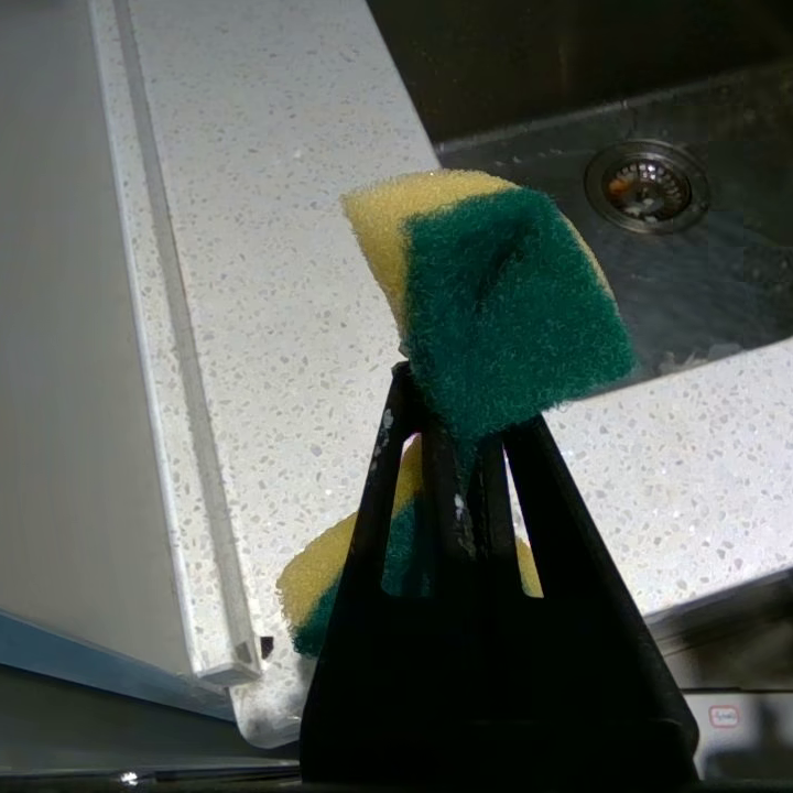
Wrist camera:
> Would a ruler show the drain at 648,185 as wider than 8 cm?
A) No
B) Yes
B) Yes
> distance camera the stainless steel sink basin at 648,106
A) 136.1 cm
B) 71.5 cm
B) 71.5 cm
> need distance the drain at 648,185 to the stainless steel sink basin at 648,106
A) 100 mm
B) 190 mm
A) 100 mm
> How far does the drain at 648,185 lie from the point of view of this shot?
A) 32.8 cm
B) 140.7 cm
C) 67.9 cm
C) 67.9 cm
